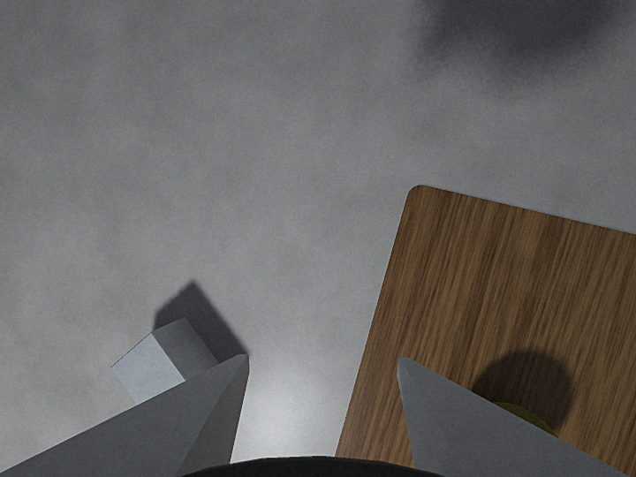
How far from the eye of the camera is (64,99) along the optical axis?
30.5cm

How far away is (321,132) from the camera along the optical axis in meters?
0.264

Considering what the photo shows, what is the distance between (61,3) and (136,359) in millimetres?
341

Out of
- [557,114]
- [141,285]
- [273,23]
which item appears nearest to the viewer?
[557,114]

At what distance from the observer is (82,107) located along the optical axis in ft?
0.990

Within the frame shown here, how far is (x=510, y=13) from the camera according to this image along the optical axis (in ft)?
0.787

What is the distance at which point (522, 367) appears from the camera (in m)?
0.239

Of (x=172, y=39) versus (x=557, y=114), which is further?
(x=172, y=39)

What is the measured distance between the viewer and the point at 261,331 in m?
0.274

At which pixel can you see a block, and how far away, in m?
[163,360], 0.239 m

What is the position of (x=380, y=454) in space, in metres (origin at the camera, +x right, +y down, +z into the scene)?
(0.051, 0.175, 0.257)

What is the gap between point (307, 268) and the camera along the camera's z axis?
0.267m

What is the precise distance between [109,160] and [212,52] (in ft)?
0.451

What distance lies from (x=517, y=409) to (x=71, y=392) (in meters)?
0.384

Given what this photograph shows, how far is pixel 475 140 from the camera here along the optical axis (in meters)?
0.244

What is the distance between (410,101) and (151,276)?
27.1cm

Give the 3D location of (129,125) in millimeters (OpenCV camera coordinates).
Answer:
(-175, -104, 294)

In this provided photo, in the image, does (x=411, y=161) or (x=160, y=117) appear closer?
(x=411, y=161)
